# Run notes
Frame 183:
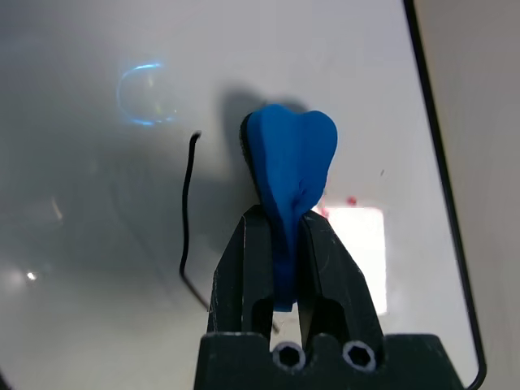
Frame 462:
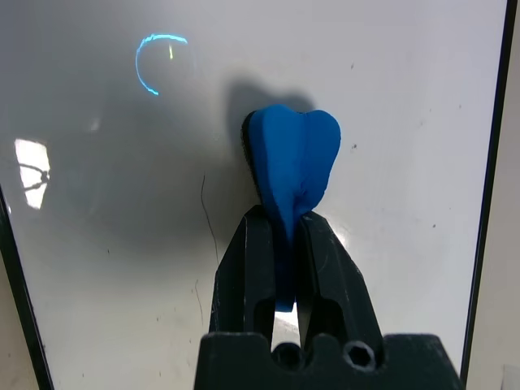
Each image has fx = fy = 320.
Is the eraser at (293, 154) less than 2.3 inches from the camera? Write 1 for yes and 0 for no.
0
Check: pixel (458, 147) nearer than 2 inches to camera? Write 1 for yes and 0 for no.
0
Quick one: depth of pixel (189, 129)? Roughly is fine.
Roughly 5 inches
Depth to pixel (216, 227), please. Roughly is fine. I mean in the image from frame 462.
Roughly 5 inches
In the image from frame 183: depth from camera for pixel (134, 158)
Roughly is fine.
Roughly 5 inches
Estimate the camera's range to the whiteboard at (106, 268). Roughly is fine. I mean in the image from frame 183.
Roughly 5 inches
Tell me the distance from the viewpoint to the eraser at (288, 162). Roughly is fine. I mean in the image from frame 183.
Roughly 4 inches
